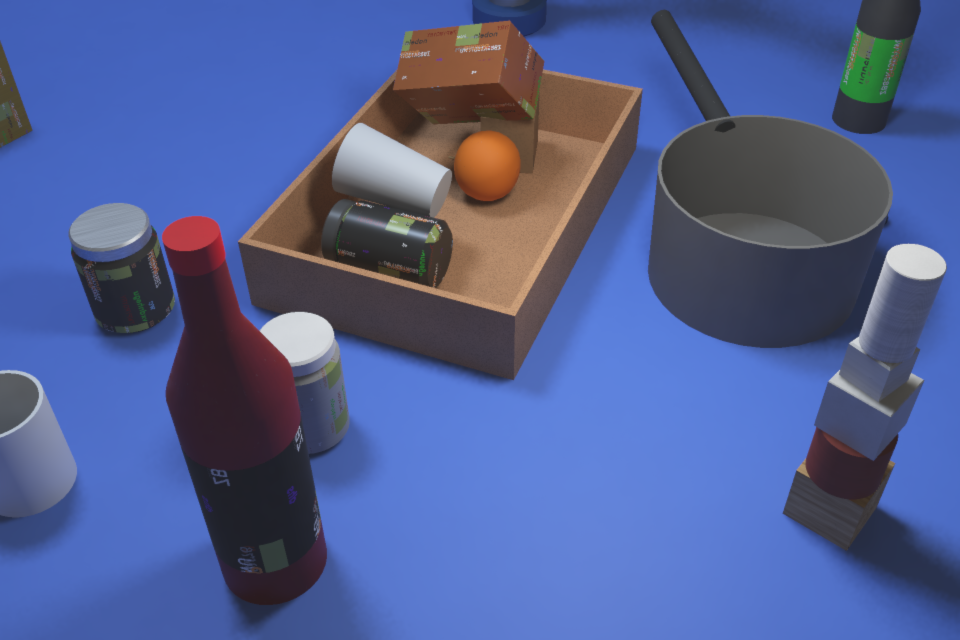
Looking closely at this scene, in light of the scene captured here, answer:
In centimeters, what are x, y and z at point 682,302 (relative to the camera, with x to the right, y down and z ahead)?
(18.1, -1.6, 90.9)

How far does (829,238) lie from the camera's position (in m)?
0.991

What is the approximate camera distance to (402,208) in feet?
3.095

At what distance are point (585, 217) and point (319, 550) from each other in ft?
1.387

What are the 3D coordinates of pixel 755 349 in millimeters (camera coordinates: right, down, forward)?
(242, 26, 896)

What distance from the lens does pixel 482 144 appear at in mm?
1008

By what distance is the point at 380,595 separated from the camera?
2.361ft

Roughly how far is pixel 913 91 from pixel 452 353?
700 millimetres

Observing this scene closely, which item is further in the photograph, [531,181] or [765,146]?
[531,181]

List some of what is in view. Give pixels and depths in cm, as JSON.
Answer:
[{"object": "jar", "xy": [313, 375], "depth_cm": 75.6}]

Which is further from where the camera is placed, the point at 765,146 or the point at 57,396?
the point at 765,146

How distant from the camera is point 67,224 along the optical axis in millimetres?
1037

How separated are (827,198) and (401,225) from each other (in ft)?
1.341

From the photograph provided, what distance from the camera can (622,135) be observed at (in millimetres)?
1039

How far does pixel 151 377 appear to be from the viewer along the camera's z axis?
878mm

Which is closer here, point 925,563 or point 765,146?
point 925,563

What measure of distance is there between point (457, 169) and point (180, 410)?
1.638ft

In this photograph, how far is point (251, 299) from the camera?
0.939m
